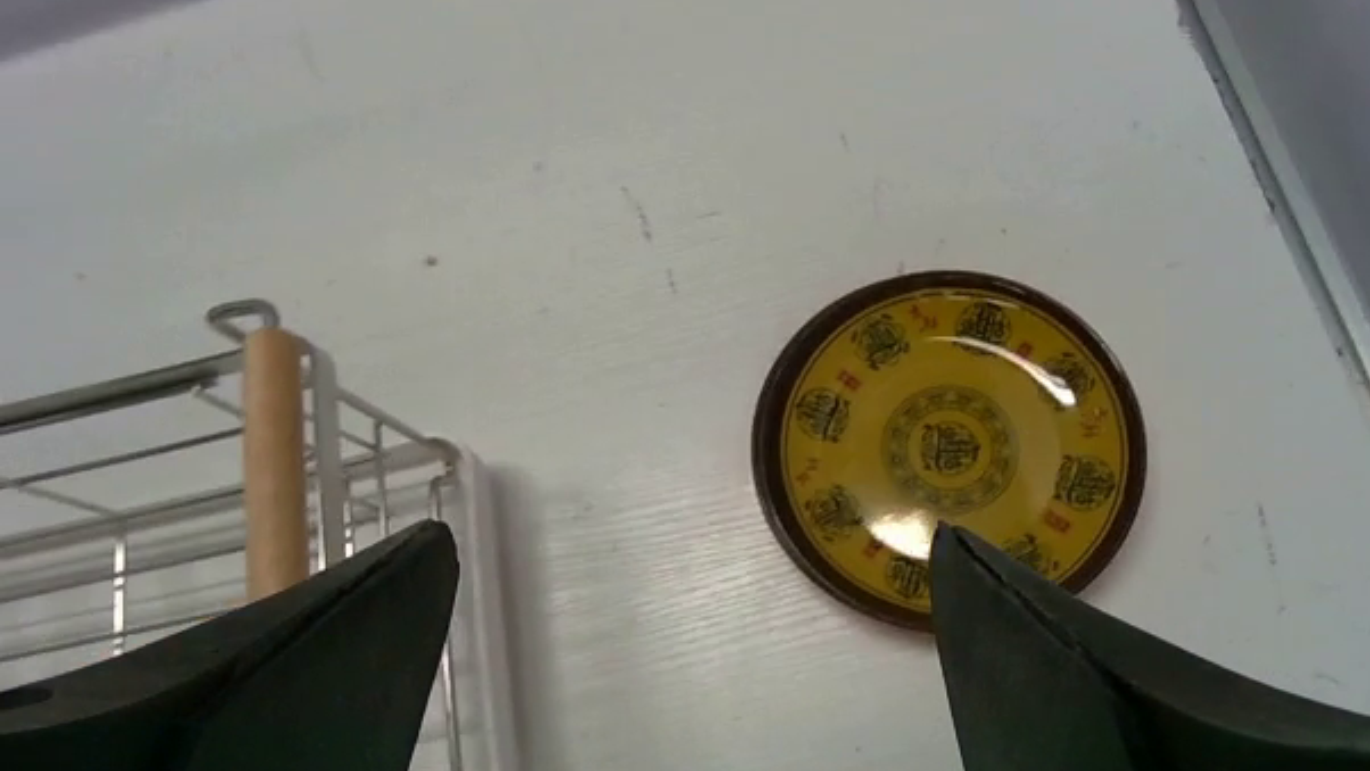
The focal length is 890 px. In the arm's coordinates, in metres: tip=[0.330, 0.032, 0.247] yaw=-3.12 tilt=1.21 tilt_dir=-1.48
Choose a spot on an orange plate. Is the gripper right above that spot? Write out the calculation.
Orange plate: pixel (947, 394)
Going straight down, the gripper lands at: (815, 663)
Error right in the picture: about 0.060 m
Error up in the picture: about 0.108 m
Picture right, in the arm's axes = (cos(yaw), sin(yaw)) = (cos(-3.12), sin(-3.12)) = (-1.000, -0.022)
Picture up, in the arm's axes = (-sin(yaw), cos(yaw)) = (0.022, -1.000)
Move = error right * picture right + error up * picture up = 0.060 * (-1.000, -0.022) + 0.108 * (0.022, -1.000) = (-0.058, -0.109) m
New position = tip + move = (0.330, 0.032) + (-0.058, -0.109) = (0.272, -0.077) m
Distance to move = sqrt((-0.058)^2 + (-0.109)^2) = 0.123 m
Lined up (within 0.02 m)? 0.123 >= 0.02, so no
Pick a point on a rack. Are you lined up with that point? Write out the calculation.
Rack: pixel (133, 531)
Going straight down, the gripper lands at: (815, 663)
Error right in the picture: about -0.326 m
Error up in the picture: about 0.063 m
Picture right, in the arm's axes = (cos(yaw), sin(yaw)) = (cos(-3.12), sin(-3.12)) = (-1.000, -0.022)
Picture up, in the arm's axes = (-sin(yaw), cos(yaw)) = (0.022, -1.000)
Move = error right * picture right + error up * picture up = -0.326 * (-1.000, -0.022) + 0.063 * (0.022, -1.000) = (0.327, -0.056) m
New position = tip + move = (0.330, 0.032) + (0.327, -0.056) = (0.657, -0.024) m
Distance to move = sqrt(0.327^2 + (-0.056)^2) = 0.332 m
Lined up (within 0.02 m)? 0.332 >= 0.02, so no
